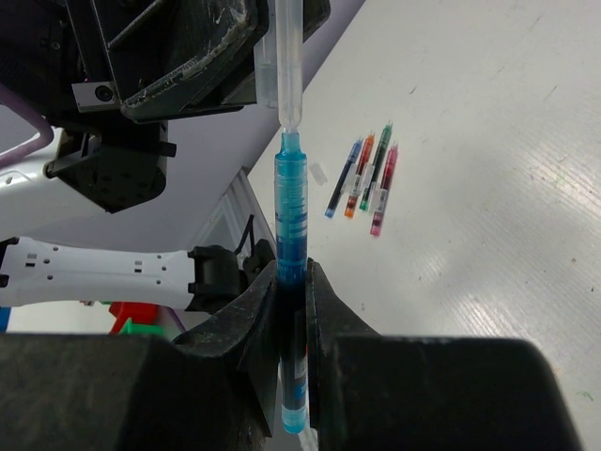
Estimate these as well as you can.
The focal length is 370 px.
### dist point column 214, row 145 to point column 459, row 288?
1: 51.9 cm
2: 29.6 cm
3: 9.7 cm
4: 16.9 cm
1

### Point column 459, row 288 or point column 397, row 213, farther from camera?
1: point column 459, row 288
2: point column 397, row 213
2

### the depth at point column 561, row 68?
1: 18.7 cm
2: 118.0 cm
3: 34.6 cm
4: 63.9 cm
3

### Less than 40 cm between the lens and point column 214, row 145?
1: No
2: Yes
1

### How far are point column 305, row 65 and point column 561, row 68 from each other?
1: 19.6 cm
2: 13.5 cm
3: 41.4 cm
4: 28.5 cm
3

